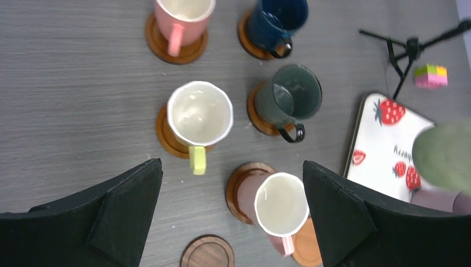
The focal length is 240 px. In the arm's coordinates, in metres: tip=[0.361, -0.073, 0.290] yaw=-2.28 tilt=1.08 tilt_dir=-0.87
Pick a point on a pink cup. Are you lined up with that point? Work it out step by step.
Pink cup: pixel (272, 202)
Where the gripper would land if lowered straight down: (194, 171)
Gap right in the picture ≈ 0.133 m
Gap up in the picture ≈ -0.047 m
Picture right, in the arm's axes = (cos(yaw), sin(yaw)) = (cos(-2.28), sin(-2.28)) = (-0.651, -0.759)
Picture up, in the arm's axes = (-sin(yaw), cos(yaw)) = (0.759, -0.651)
Move = gap right · picture right + gap up · picture up = 0.133 · (-0.651, -0.759) + (-0.047) · (0.759, -0.651) = (-0.122, -0.070) m
Goal = tip + move = (0.361, -0.073) + (-0.122, -0.070) = (0.239, -0.143) m
Length of the move = √((-0.122)² + (-0.070)²) = 0.141 m
Lined up (within 0.02 m)? 0.141 ≥ 0.02, so no
